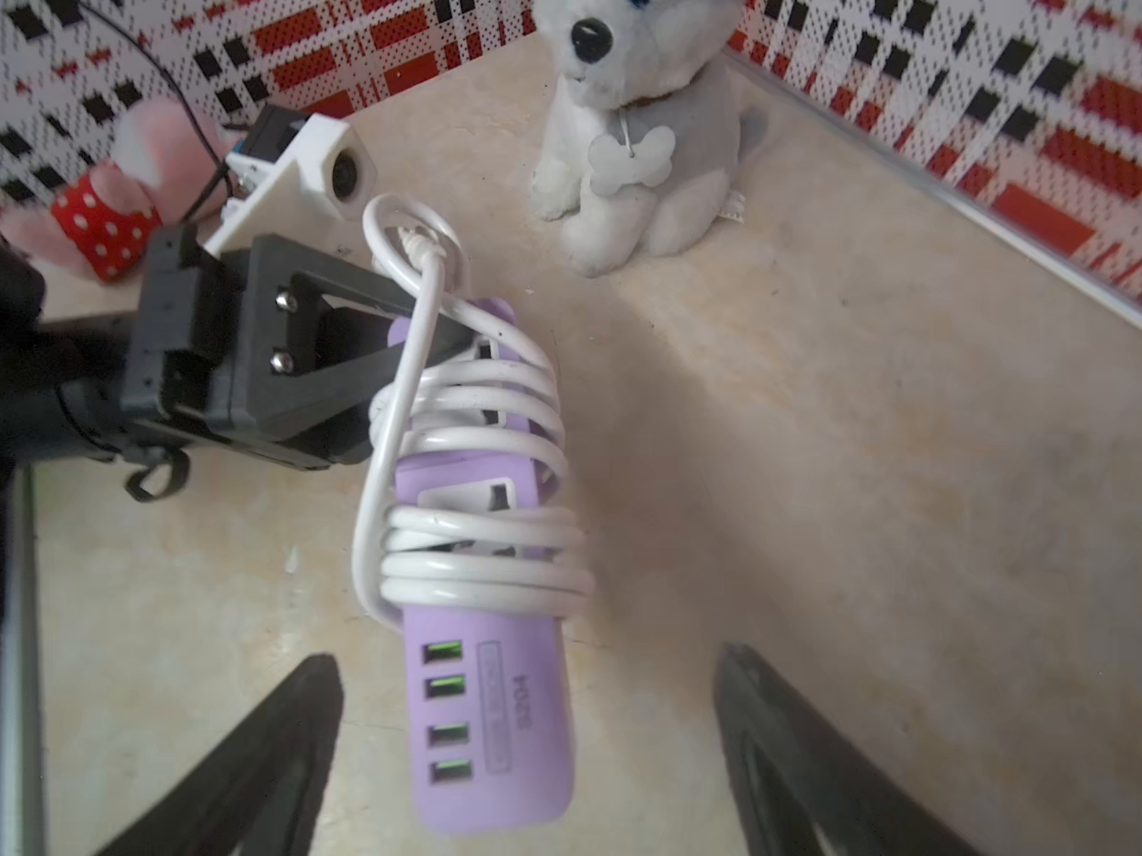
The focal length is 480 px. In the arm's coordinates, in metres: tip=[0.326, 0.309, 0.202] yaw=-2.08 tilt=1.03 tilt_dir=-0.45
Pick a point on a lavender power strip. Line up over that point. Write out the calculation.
Lavender power strip: at (482, 661)
Where the gripper would land: (542, 709)
Error right in the picture ≈ -0.016 m
Error up in the picture ≈ 0.010 m
Picture right, in the arm's axes = (cos(yaw), sin(yaw)) = (cos(-2.08), sin(-2.08)) = (-0.487, -0.873)
Picture up, in the arm's axes = (-sin(yaw), cos(yaw)) = (0.873, -0.487)
Move = error right × picture right + error up × picture up = -0.016 × (-0.487, -0.873) + 0.010 × (0.873, -0.487) = (0.017, 0.009) m
Goal = tip + move = (0.326, 0.309) + (0.017, 0.009) = (0.343, 0.318) m
Length of the move = √(0.017² + 0.009²) = 0.019 m
Already lined up (within 0.02 m)? 0.019 < 0.02, so yes
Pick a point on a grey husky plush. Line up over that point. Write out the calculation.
Grey husky plush: at (644, 140)
Where the gripper would land: (542, 709)
Error right in the picture ≈ 0.065 m
Error up in the picture ≈ 0.285 m
Picture right, in the arm's axes = (cos(yaw), sin(yaw)) = (cos(-2.08), sin(-2.08)) = (-0.487, -0.873)
Picture up, in the arm's axes = (-sin(yaw), cos(yaw)) = (0.873, -0.487)
Move = error right × picture right + error up × picture up = 0.065 × (-0.487, -0.873) + 0.285 × (0.873, -0.487) = (0.217, -0.196) m
Goal = tip + move = (0.326, 0.309) + (0.217, -0.196) = (0.543, 0.113) m
Length of the move = √(0.217² + (-0.196)²) = 0.292 m
Already lined up (within 0.02 m)? 0.292 ≥ 0.02, so no
